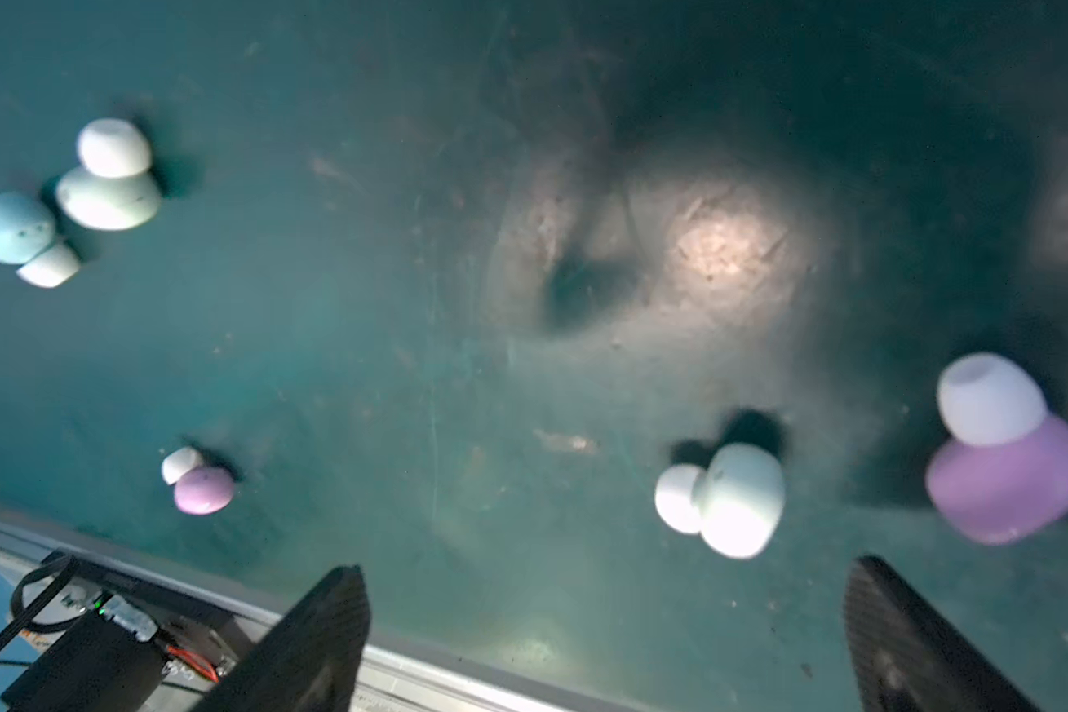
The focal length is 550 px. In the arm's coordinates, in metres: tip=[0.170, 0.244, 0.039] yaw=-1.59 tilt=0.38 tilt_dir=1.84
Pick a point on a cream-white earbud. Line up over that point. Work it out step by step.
Cream-white earbud: at (723, 498)
Spot straight below the gripper: (640, 457)
Offset right in the picture ≈ 0.019 m
Offset up in the picture ≈ 0.009 m (as if seen from straight overhead; perspective puts the point's pixel below the landing spot)
Picture right, in the arm's axes = (cos(yaw), sin(yaw)) = (cos(-1.59), sin(-1.59)) = (-0.019, -1.000)
Picture up, in the arm's axes = (-sin(yaw), cos(yaw)) = (1.000, -0.019)
Move = offset right × picture right + offset up × picture up = 0.019 × (-0.019, -1.000) + 0.009 × (1.000, -0.019) = (0.009, -0.019) m
Goal = tip + move = (0.170, 0.244) + (0.009, -0.019) = (0.179, 0.225) m
Distance to move = √(0.009² + (-0.019)²) = 0.021 m
Already lined up (within 0.02 m)? 0.021 ≥ 0.02, so no
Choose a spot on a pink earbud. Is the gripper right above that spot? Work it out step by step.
Pink earbud: at (1003, 463)
Spot straight below the gripper: (640, 457)
Offset right in the picture ≈ 0.054 m
Offset up in the picture ≈ 0.033 m
Picture right, in the arm's axes = (cos(yaw), sin(yaw)) = (cos(-1.59), sin(-1.59)) = (-0.019, -1.000)
Picture up, in the arm's axes = (-sin(yaw), cos(yaw)) = (1.000, -0.019)
Move = offset right × picture right + offset up × picture up = 0.054 × (-0.019, -1.000) + 0.033 × (1.000, -0.019) = (0.032, -0.055) m
Goal = tip + move = (0.170, 0.244) + (0.032, -0.055) = (0.202, 0.189) m
Distance to move = √(0.032² + (-0.055)²) = 0.064 m
Lined up (within 0.02 m)? 0.064 ≥ 0.02, so no
